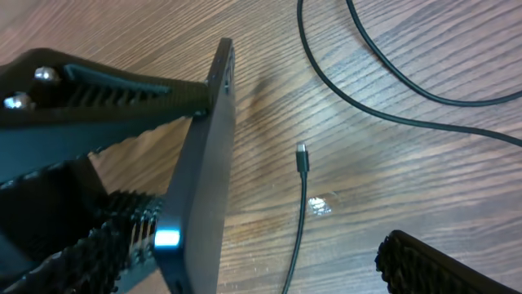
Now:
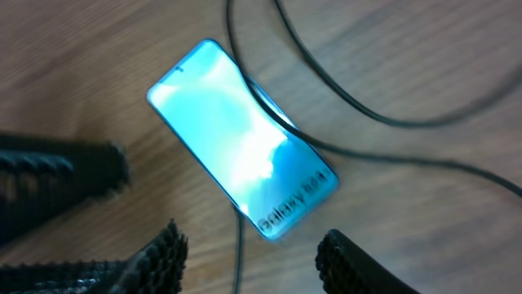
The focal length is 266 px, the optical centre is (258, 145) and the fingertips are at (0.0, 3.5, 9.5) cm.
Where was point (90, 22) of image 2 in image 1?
[190, 18]
